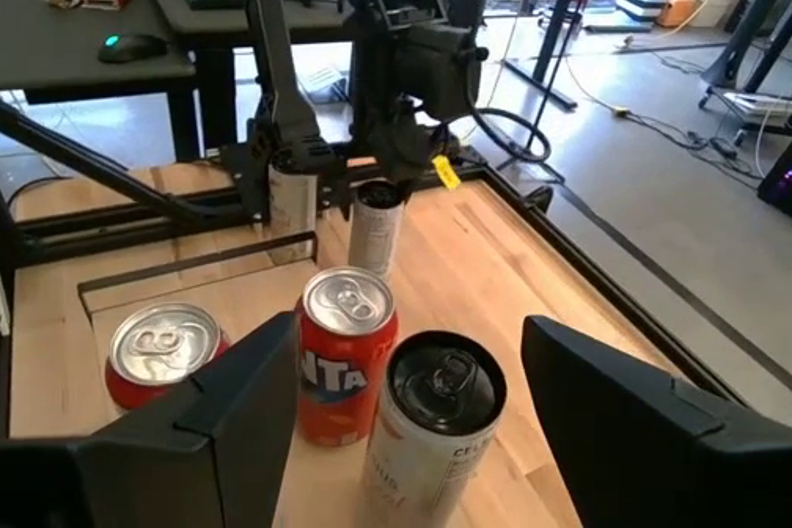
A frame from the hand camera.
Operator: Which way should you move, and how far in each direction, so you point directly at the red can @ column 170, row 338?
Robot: Go 12.0 centimetres to the left and 8.4 centimetres down.
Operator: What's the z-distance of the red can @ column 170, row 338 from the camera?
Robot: About 26.7 centimetres.
